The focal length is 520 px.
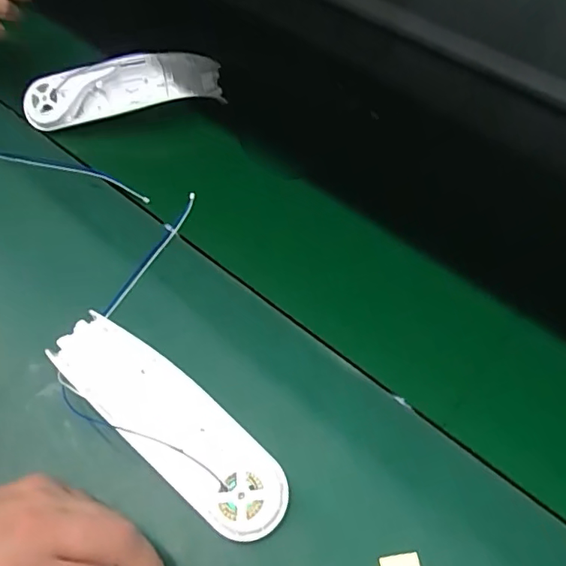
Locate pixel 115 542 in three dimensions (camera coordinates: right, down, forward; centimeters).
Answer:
(-8.5, 13.2, 26.5)

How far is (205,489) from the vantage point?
1.007 feet

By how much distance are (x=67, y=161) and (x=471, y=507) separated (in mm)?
443

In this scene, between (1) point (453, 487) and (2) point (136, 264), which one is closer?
(1) point (453, 487)

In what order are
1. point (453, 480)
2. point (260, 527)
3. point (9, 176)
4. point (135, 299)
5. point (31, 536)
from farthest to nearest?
point (9, 176) → point (135, 299) → point (453, 480) → point (260, 527) → point (31, 536)

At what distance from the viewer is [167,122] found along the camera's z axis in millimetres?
547

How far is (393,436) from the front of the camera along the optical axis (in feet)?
1.180

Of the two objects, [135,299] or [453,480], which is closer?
[453,480]

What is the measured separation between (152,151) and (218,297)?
0.246m

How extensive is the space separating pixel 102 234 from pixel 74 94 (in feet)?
0.568

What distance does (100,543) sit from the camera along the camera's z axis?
0.856 ft

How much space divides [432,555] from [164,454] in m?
0.174

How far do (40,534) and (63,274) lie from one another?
0.771 ft

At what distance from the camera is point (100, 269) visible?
1.411ft

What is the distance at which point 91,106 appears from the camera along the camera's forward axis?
53.4 cm

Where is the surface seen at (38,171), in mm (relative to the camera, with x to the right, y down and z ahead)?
(-230, -105, 489)

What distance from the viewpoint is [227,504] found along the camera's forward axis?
307mm

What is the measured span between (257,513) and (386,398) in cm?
12.5

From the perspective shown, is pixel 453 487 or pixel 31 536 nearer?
pixel 31 536

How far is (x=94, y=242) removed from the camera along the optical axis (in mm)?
445

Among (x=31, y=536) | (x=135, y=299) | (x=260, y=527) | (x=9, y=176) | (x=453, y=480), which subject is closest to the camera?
(x=31, y=536)

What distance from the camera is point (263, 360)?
15.48 inches

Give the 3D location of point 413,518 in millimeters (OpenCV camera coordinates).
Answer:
(82, 149, 328)
